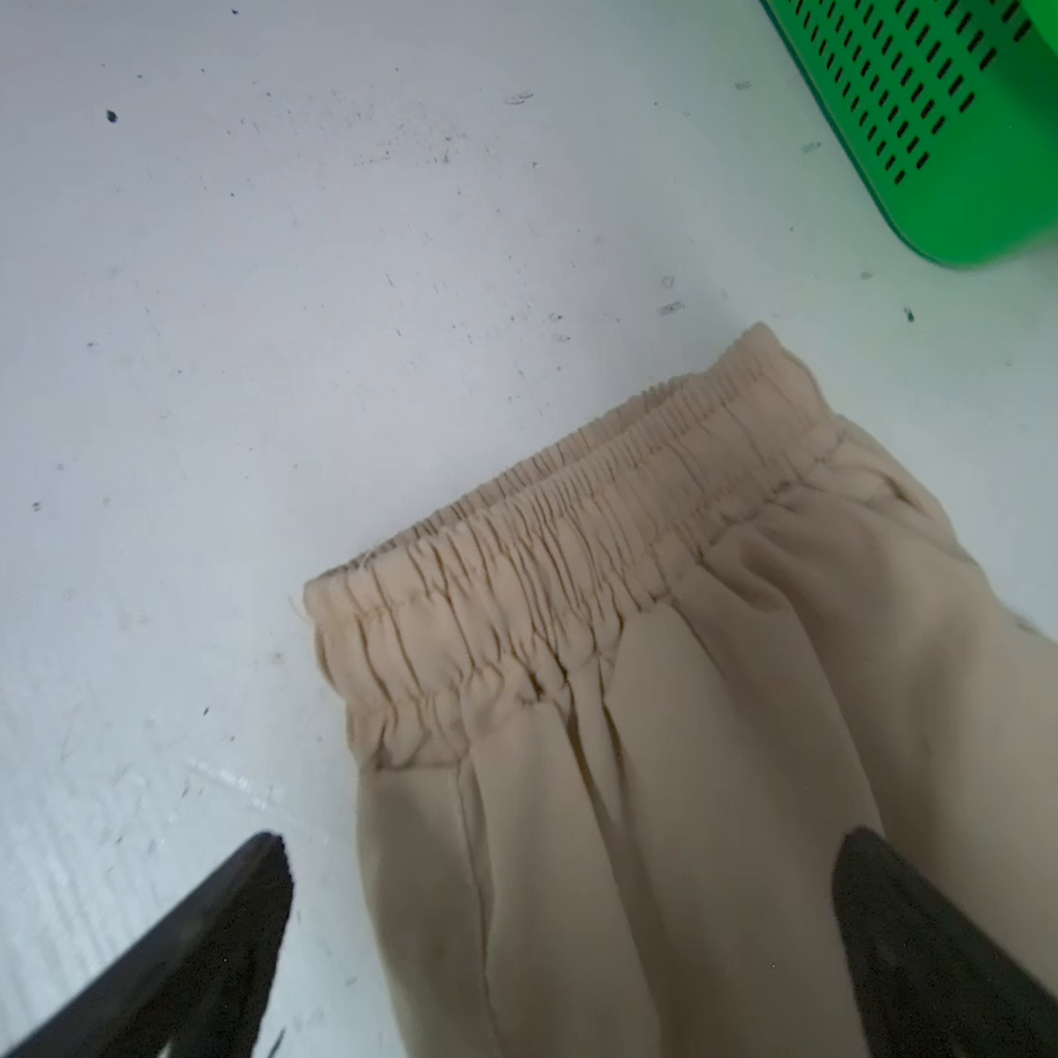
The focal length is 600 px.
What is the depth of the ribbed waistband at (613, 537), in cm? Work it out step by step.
Actual span: about 14.3 cm
Edges: (340, 694), (831, 412)
Apparent span = sqrt((831 - 340)^2 + (694 - 412)^2) = 566 px
Depth = focal length * actual span / apparent span = 600 * 14.3 / 566 = 15.2 cm
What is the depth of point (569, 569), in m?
0.147
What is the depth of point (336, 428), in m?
0.176
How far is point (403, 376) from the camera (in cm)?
18.6
